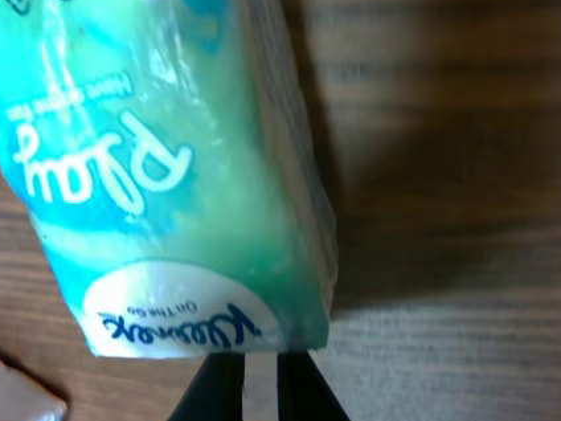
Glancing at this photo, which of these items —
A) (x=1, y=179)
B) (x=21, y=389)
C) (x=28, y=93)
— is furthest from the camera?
(x=21, y=389)

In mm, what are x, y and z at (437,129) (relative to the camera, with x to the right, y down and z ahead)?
(28, -15, 77)

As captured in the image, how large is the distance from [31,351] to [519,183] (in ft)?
0.48

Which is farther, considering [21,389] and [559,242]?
[21,389]

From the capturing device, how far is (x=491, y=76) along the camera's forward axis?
71 millimetres

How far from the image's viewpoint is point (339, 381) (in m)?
0.11

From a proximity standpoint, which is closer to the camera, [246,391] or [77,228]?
[77,228]

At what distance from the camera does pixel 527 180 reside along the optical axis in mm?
77

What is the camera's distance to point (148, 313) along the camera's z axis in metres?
0.07

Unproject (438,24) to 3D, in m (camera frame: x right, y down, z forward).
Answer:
(0.026, -0.030, 0.069)

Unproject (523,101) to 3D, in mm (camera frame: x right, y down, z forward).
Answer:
(40, -18, 71)

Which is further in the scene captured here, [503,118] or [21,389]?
[21,389]

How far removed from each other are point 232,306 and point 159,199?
0.066 ft

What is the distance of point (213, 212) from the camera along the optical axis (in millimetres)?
61

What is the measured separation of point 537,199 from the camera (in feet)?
0.26

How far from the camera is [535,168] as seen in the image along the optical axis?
75mm

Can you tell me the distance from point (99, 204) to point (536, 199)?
0.07 metres

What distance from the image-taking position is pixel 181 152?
59 mm

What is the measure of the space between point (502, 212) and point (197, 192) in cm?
5.7

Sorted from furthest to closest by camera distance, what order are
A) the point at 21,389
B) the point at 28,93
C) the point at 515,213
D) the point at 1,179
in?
1. the point at 21,389
2. the point at 1,179
3. the point at 515,213
4. the point at 28,93

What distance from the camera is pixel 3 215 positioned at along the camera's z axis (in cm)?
11.4

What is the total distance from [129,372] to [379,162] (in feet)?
0.33
